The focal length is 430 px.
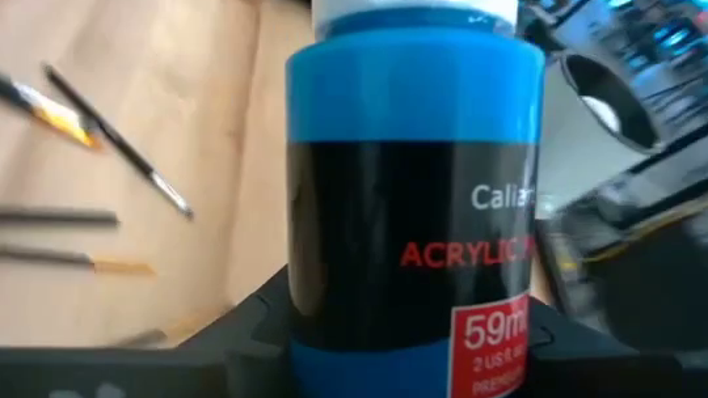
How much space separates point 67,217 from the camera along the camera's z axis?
24.5cm

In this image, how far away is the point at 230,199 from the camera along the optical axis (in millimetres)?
318

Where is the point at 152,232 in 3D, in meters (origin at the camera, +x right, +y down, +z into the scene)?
(-0.131, 0.022, 0.272)

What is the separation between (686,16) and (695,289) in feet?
9.792

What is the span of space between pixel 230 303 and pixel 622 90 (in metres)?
0.365

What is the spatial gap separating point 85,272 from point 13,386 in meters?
0.240

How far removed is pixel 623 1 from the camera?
4.021 m

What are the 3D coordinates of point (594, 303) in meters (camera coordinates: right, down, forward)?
(1.288, 0.559, 2.283)

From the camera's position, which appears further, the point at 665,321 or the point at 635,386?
the point at 665,321

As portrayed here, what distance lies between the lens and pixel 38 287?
8.69 inches

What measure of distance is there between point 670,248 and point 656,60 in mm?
2674

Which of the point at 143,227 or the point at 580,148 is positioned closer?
the point at 143,227

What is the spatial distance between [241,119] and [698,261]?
2.354m

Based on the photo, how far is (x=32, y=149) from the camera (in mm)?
254

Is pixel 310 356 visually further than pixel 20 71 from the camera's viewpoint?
No

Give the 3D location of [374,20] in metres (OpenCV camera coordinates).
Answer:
(0.003, -0.025, 0.060)

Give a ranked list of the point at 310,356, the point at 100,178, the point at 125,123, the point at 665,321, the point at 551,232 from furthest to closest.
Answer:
the point at 665,321 > the point at 551,232 > the point at 125,123 > the point at 100,178 > the point at 310,356

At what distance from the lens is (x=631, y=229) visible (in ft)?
8.848

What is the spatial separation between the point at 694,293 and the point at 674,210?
2.360 feet

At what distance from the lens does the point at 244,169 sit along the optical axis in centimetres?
34.1

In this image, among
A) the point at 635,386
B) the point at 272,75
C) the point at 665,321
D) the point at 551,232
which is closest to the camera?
the point at 635,386

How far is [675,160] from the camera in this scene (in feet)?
9.388

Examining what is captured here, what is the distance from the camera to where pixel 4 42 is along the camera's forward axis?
27.8cm
